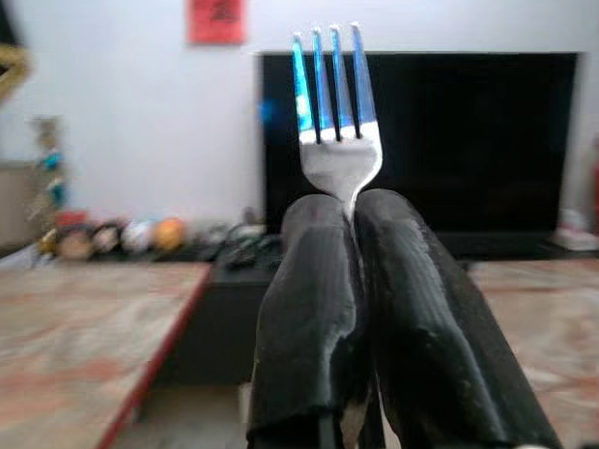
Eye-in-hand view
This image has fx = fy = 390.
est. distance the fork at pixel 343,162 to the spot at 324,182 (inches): 0.3
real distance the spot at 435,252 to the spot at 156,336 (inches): 20.3
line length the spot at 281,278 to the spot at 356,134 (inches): 2.5
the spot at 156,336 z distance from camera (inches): 20.2
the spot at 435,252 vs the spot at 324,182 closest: spot at 435,252
